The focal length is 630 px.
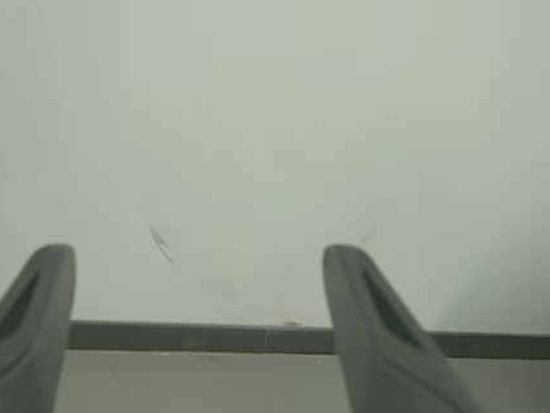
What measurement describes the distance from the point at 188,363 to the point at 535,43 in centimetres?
61.0

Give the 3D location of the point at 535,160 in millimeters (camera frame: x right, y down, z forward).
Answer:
(336, -59, 843)

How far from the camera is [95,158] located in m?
0.75

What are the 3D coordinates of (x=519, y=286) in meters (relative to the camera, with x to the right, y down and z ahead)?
(0.358, 0.119, 0.948)

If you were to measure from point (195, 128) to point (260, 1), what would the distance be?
163 mm

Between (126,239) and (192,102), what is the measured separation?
20.8 cm

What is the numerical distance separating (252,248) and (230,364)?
0.18m

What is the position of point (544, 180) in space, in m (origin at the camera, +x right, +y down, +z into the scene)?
(0.355, -0.033, 0.861)

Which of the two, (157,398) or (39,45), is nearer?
(39,45)

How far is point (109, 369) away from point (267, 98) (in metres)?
0.43

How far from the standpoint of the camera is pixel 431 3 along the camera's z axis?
2.373ft

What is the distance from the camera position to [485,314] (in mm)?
968

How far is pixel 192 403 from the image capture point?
82.1 cm

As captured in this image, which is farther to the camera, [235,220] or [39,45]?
[235,220]

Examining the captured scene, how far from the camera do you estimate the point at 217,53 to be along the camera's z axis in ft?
2.34

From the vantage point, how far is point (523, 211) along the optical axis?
0.88 m

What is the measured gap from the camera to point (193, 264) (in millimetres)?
846

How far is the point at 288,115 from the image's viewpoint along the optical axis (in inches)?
29.98

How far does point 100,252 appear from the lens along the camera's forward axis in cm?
81.4

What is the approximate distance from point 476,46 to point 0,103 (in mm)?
559
